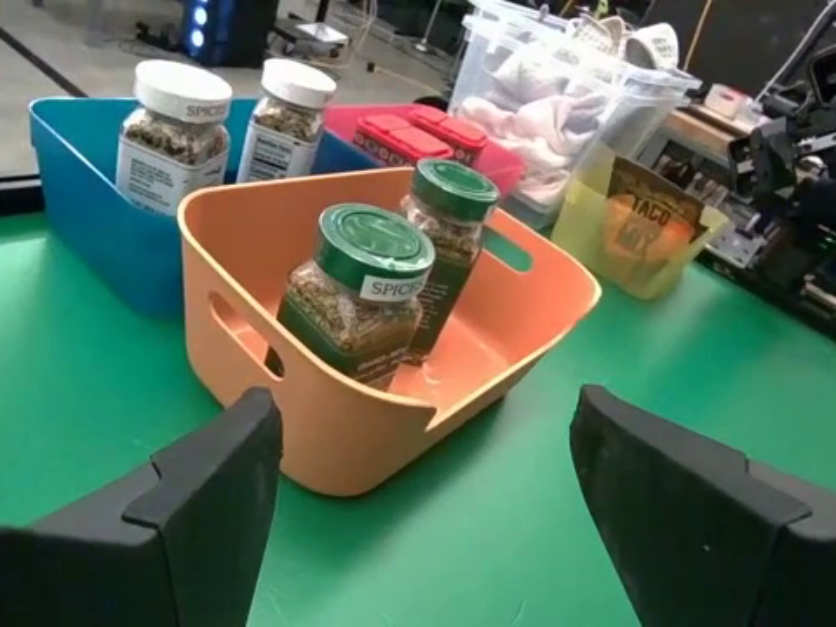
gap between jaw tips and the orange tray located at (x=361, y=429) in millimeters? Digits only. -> 91
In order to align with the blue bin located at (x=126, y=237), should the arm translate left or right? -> left
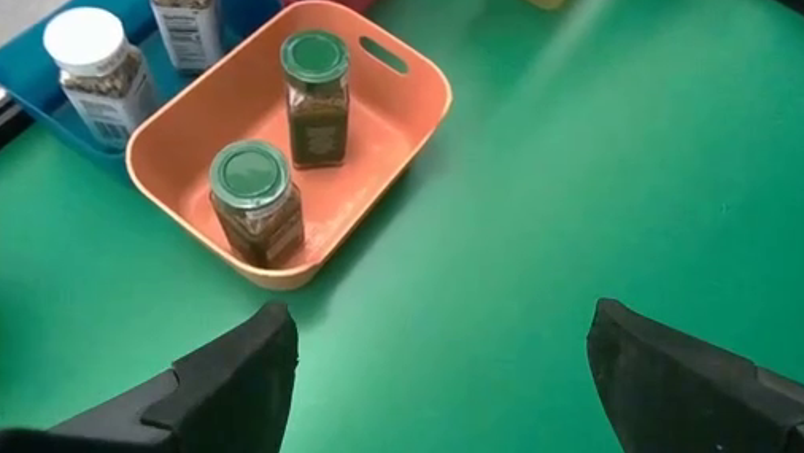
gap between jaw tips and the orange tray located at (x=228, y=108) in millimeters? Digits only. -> 330
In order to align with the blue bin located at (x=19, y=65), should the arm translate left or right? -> left
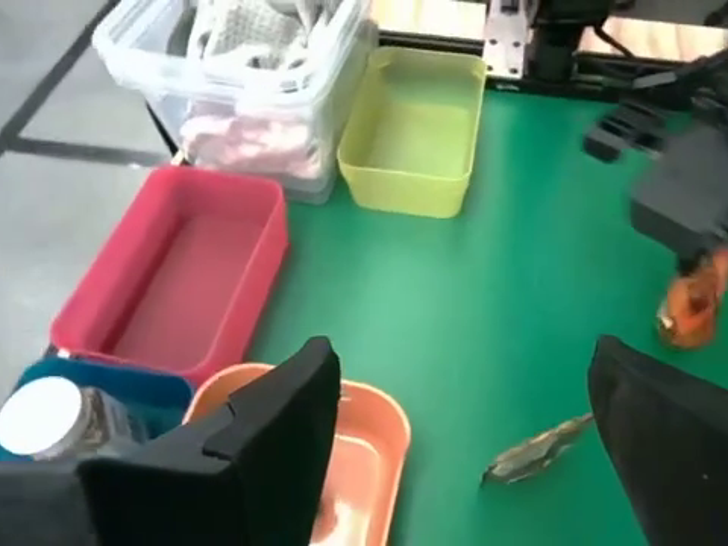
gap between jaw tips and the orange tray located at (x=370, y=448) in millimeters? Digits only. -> 299
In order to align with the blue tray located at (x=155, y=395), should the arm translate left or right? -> left
